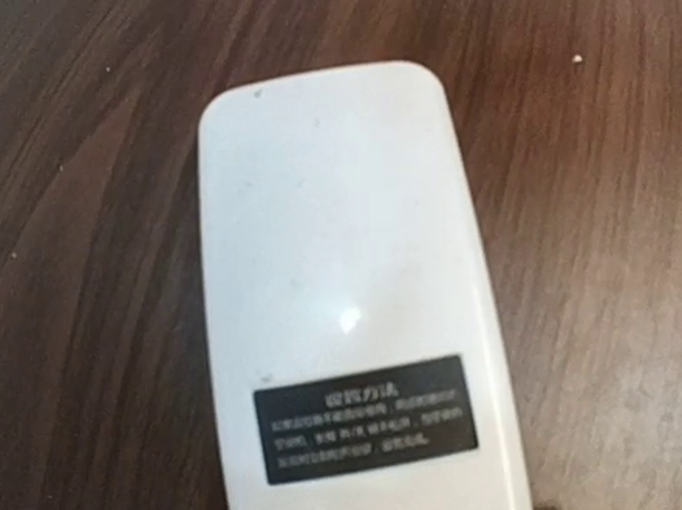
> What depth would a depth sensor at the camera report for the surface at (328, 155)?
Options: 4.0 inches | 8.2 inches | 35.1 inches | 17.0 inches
4.0 inches
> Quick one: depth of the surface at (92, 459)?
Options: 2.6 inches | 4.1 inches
4.1 inches
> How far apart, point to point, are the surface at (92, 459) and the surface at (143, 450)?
0.6 inches
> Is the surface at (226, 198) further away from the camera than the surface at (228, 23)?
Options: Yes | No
No
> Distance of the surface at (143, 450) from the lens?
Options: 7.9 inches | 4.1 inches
4.1 inches
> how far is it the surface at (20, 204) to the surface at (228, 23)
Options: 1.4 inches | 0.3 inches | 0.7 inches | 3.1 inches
3.1 inches
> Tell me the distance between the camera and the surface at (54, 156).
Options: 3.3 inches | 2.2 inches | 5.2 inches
5.2 inches
